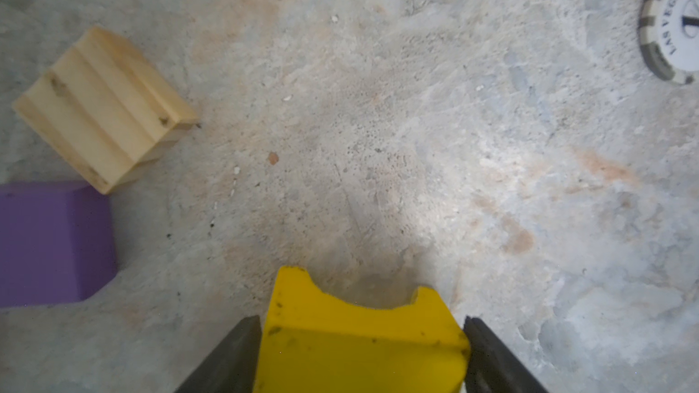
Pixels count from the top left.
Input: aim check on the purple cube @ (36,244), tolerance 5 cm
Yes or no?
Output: no
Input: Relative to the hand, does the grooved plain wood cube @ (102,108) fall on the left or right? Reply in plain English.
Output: To center on the grooved plain wood cube @ (102,108), the arm must translate left.
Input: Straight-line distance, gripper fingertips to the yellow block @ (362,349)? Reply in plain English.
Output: The distance separating the yellow block @ (362,349) from the fingertips is 2.0 cm.
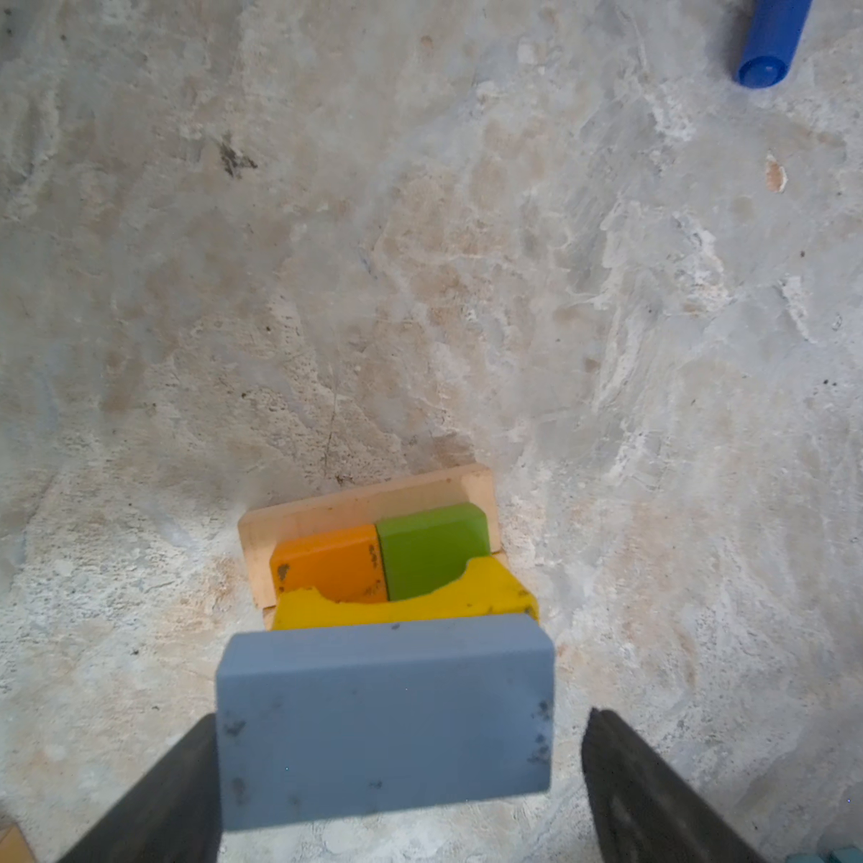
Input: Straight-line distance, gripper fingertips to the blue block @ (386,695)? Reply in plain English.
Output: The distance separating the blue block @ (386,695) from the fingertips is 1.6 cm.
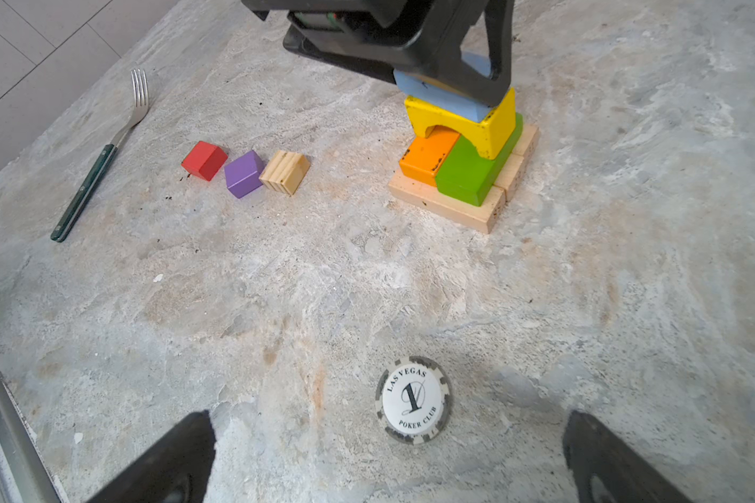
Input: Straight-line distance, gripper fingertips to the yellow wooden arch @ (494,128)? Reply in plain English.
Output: The distance separating the yellow wooden arch @ (494,128) from the fingertips is 15.7 cm.
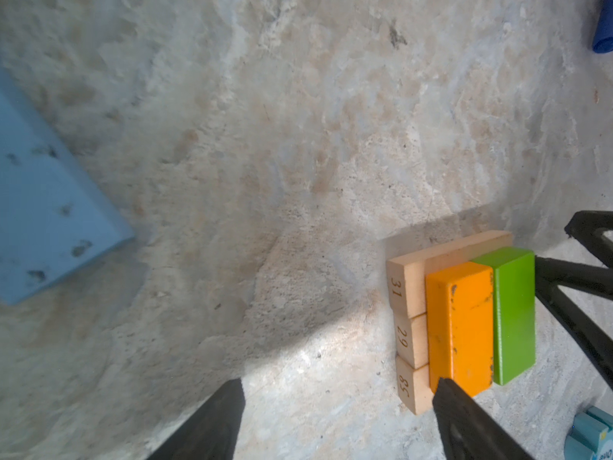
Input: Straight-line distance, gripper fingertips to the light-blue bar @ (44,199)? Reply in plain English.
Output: The distance separating the light-blue bar @ (44,199) from the fingertips is 10.1 cm.
